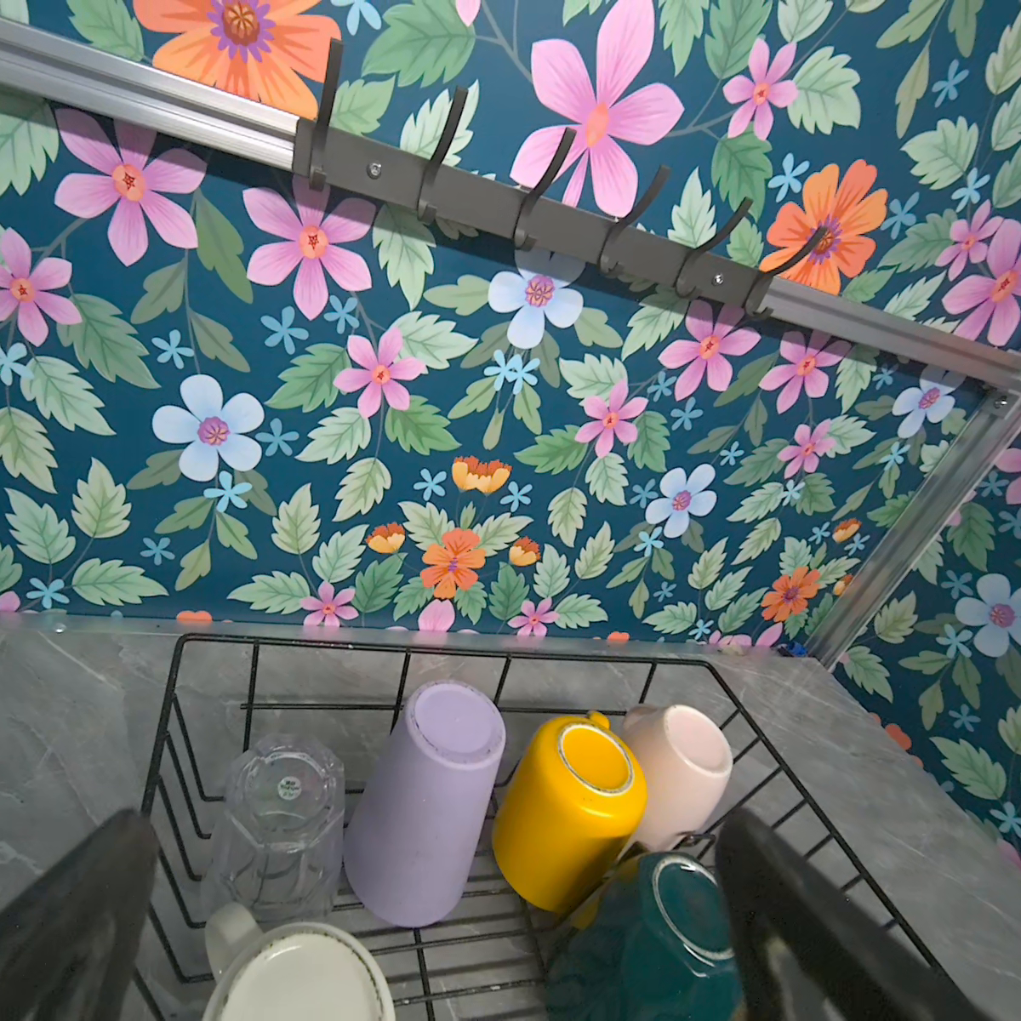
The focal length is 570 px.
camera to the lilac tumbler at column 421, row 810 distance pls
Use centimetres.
32.0 centimetres
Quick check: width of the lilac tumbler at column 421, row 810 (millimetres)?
72 millimetres
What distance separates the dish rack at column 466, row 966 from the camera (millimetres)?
373 millimetres
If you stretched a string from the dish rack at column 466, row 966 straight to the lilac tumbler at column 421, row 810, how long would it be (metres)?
0.135 metres
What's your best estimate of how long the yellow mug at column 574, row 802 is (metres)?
0.119 metres
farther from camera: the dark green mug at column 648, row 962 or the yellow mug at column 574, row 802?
The yellow mug
